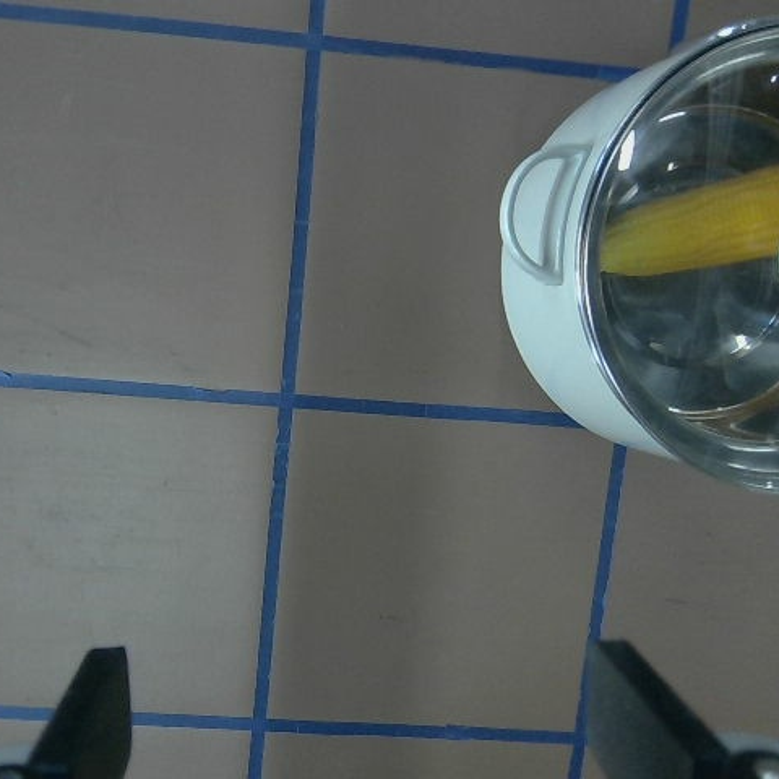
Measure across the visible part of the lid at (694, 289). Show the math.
True span ≈ 21.1 cm
Edges: (694, 55), (694, 463)
Span in the image = 463 - 55 = 408 px
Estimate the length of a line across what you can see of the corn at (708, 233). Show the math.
True span ≈ 4.6 cm
Edges: (698, 188), (716, 264)
Span in the image = √((716 - 698)² + (264 - 188)²) = 78 px
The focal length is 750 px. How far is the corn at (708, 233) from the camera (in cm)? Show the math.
Distance = focal length · true span / span in the image = 750 · 4.6 / 78 = 44.2 cm
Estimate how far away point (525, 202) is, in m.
0.417
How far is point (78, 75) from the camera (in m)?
0.489
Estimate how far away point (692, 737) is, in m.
0.111
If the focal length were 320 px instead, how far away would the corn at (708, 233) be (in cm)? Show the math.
Distance = focal length · true span / span in the image = 320 · 4.6 / 78 = 18.9 cm
